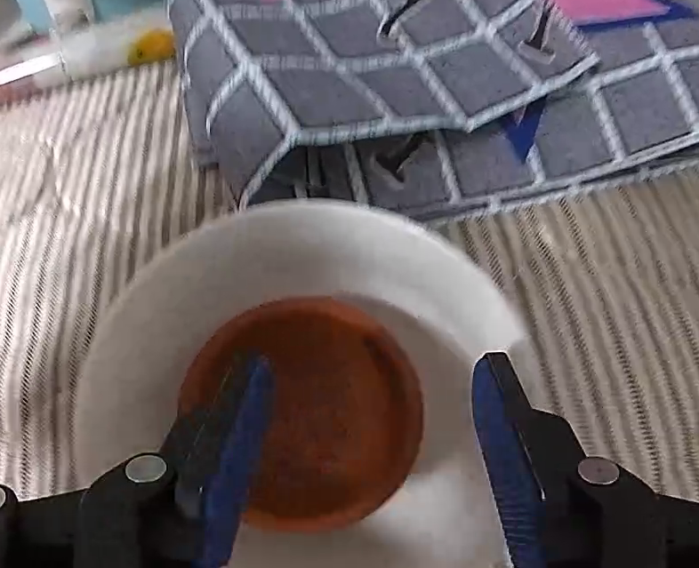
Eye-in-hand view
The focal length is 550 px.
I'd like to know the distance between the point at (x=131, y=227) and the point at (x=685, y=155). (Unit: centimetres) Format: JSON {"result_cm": 25.9}
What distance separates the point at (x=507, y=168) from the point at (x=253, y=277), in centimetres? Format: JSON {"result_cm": 12.4}
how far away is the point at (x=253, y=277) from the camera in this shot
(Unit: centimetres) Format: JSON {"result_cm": 16.6}
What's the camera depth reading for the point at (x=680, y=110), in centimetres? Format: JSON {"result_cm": 20.2}
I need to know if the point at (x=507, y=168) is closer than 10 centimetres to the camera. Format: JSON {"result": false}
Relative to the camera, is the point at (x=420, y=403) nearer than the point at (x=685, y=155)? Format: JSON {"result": true}
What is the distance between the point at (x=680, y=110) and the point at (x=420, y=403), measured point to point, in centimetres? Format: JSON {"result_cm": 17.4}
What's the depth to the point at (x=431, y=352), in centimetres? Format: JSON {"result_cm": 15.8}
